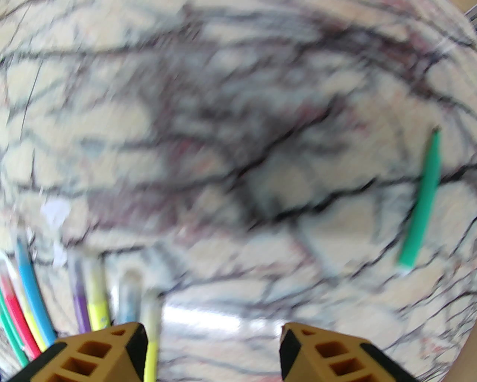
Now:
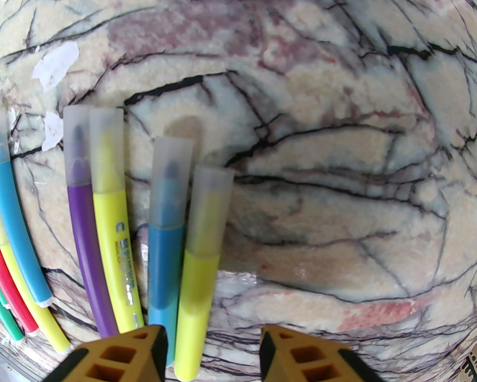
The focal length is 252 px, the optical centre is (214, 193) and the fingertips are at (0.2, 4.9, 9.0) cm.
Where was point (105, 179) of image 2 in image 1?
[94, 297]
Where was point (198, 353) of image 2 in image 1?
out of view
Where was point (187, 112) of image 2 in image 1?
[135, 265]
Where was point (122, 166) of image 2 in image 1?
[102, 289]
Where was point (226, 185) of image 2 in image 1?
[155, 309]
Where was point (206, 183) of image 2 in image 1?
[146, 306]
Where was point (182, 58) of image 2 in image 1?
[132, 231]
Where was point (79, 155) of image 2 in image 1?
[78, 279]
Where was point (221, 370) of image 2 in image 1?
out of view
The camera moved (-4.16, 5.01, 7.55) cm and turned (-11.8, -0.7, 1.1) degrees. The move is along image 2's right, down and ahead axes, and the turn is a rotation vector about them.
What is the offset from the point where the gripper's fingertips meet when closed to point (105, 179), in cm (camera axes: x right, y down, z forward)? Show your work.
Same point in image 1: (94, 297)
Lens distortion: too large to triangulate
Depth ≈ 9.7 cm
Right of the camera ≈ -4.5 cm
Down from the camera ≈ -0.6 cm
From the fingertips = (right, down, depth) - fingertips = (-4.5, -0.6, 9.7) - (0.2, 4.9, 9.0) = (-4.7, -5.5, 0.7) cm
Would the fingertips close on that exact spot? no
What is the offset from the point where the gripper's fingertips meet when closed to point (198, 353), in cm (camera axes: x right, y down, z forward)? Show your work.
Same point in image 1: out of view, so can't triangulate
Depth ≈ 11.6 cm
Right of the camera ≈ -0.9 cm
Down from the camera ≈ 8.8 cm
From the fingertips = (right, down, depth) - fingertips = (-0.9, 8.8, 11.6) - (0.2, 4.9, 9.0) = (-1.1, 3.9, 2.6) cm
Would the fingertips close on that exact spot? no
